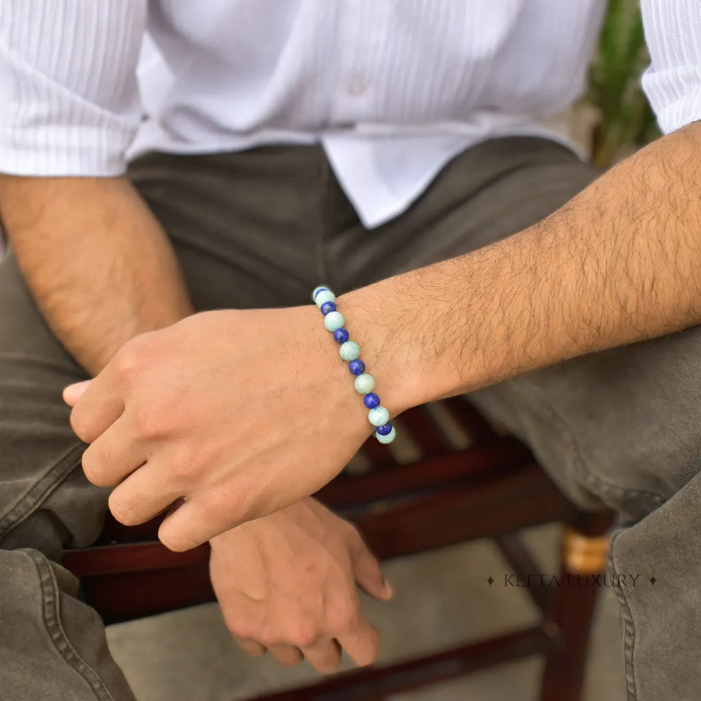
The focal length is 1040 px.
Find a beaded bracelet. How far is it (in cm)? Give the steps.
Location: (354, 363)
Edge pixels: (320, 287), (389, 442)
Apparent size = √((389 - 320)² + (442 - 287)²) = 170 px
Actual size ≈ 7.6 cm
Distance from the camera = focal length × actual size / apparent size = 1040 × 7.6 / 170 = 46.5 cm
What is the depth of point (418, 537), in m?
0.563
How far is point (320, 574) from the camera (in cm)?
50.2
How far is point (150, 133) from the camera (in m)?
0.656
